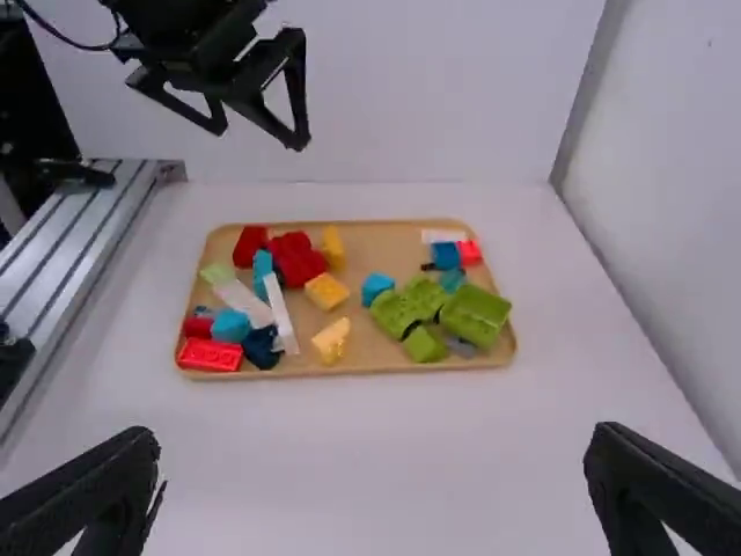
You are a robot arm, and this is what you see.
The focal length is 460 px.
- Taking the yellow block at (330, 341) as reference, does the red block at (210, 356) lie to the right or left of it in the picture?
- Left
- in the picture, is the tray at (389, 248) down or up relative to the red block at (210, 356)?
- Up
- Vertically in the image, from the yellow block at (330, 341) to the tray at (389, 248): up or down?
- Up
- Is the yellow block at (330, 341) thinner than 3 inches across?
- Yes
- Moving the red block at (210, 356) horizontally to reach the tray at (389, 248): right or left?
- Right
